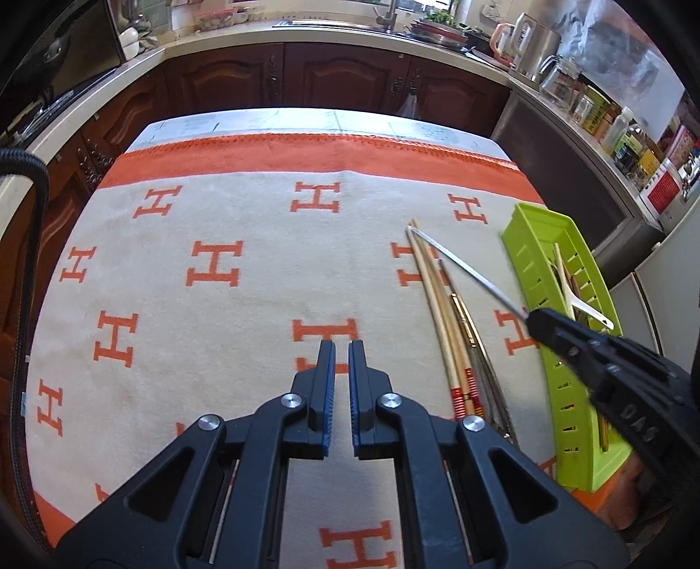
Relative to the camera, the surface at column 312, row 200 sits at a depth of 26 centimetres.
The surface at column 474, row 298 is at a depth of 22 centimetres.
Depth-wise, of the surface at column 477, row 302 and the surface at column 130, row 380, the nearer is the surface at column 130, row 380.
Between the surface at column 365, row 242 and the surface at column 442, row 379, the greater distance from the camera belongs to the surface at column 365, row 242.
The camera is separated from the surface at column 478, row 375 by 18 centimetres.
